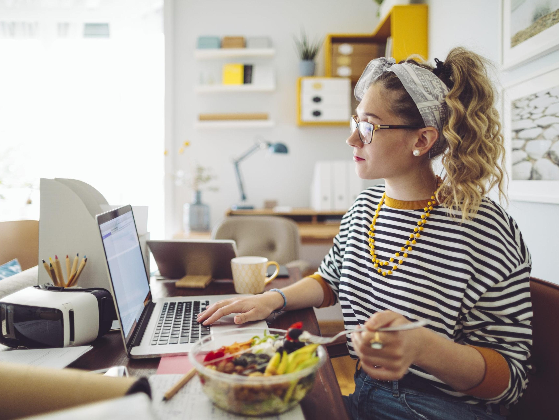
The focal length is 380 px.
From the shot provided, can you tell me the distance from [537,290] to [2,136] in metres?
4.03

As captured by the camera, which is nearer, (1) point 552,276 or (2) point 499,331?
(2) point 499,331

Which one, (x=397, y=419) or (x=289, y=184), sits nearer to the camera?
(x=397, y=419)

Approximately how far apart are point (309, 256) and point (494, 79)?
1.96 meters

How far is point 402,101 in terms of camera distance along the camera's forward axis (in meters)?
0.93

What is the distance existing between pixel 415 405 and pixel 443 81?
0.75 metres

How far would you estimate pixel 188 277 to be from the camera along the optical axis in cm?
132

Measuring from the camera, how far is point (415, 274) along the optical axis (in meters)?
0.88

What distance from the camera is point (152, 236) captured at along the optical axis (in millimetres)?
3501

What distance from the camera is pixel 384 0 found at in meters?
2.84

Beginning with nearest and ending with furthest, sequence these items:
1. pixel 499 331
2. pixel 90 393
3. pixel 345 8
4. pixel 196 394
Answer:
1. pixel 90 393
2. pixel 196 394
3. pixel 499 331
4. pixel 345 8

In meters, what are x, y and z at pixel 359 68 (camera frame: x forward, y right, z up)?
(3.06, 0.64, 1.13)

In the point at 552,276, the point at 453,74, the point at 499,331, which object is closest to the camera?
the point at 499,331

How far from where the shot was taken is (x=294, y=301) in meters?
1.01

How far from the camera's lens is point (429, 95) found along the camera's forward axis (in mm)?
888

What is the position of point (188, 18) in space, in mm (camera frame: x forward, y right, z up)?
(3287, -773, 1634)

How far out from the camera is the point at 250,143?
3341 millimetres

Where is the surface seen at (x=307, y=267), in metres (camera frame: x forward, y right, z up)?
(2.09, 0.15, -0.31)

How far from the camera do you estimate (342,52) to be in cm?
303

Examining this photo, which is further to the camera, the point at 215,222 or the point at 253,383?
the point at 215,222

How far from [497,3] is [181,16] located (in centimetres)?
249

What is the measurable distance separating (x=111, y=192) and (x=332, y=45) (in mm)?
2275

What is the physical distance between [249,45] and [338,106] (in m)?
0.92
